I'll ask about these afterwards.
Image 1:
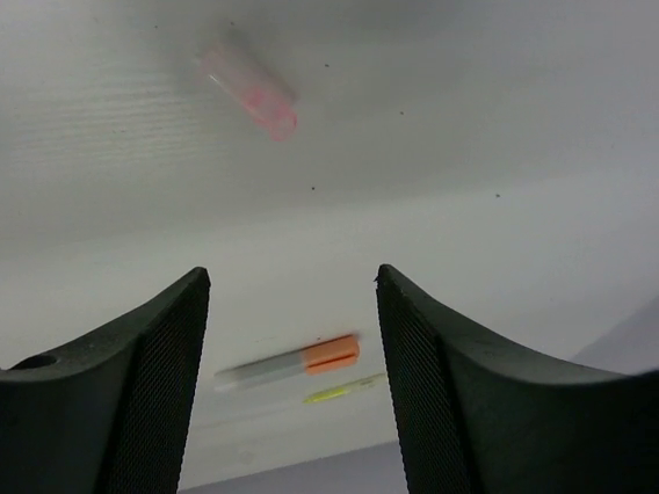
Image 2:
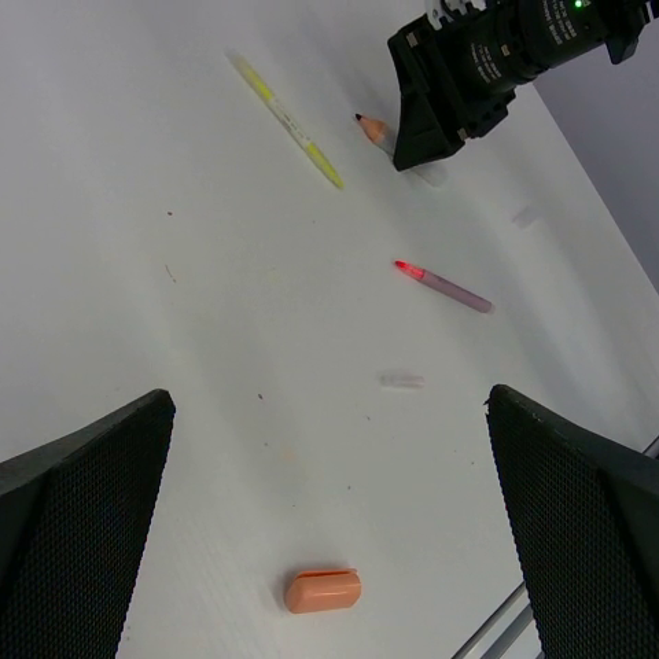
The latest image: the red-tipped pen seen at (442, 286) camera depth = 46.1 centimeters
